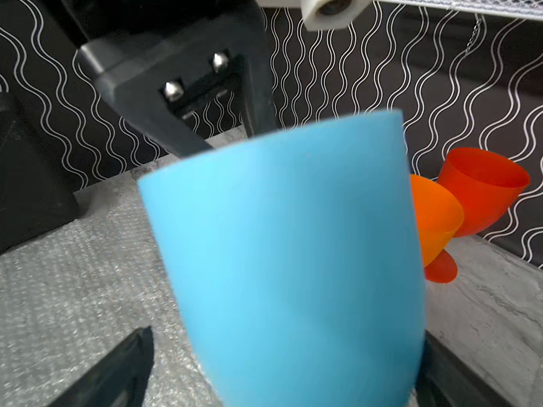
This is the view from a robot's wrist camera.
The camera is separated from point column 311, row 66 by 61 centimeters.
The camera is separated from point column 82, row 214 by 48 centimeters.
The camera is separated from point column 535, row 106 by 35 centimeters.
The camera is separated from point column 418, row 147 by 49 centimeters.
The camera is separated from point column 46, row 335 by 33 centimeters.
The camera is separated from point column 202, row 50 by 12 centimeters.
